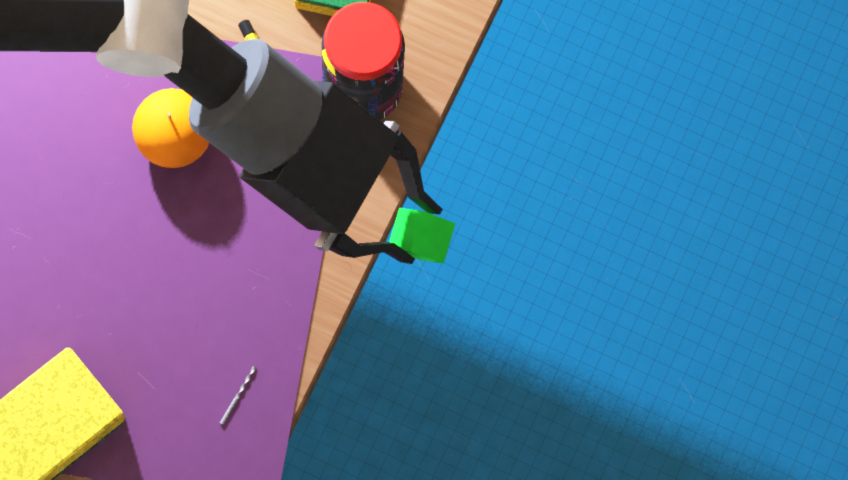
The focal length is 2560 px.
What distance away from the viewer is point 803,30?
2.937 metres

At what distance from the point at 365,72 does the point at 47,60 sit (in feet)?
0.956

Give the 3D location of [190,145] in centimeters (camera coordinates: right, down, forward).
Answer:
(-18.4, -7.4, 201.9)

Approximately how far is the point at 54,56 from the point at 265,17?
174 mm

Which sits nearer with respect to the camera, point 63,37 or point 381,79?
point 63,37

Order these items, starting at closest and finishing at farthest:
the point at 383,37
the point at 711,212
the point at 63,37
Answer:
the point at 63,37
the point at 383,37
the point at 711,212

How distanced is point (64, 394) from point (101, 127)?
0.228 metres

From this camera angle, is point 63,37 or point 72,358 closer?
point 63,37

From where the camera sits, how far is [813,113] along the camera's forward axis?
2.913 meters

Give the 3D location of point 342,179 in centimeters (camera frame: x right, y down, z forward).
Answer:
(-5.3, -3.9, 165.2)

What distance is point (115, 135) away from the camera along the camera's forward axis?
6.788ft

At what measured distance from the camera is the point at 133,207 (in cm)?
205.5

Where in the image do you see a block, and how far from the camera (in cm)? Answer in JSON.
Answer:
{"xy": [422, 235], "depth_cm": 170.2}

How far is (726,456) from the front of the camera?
281.4 cm

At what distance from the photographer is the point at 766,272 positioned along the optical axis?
2866mm

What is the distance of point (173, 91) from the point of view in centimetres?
202.9

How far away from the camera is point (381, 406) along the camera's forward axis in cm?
281.8

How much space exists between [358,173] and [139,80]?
18.54 inches
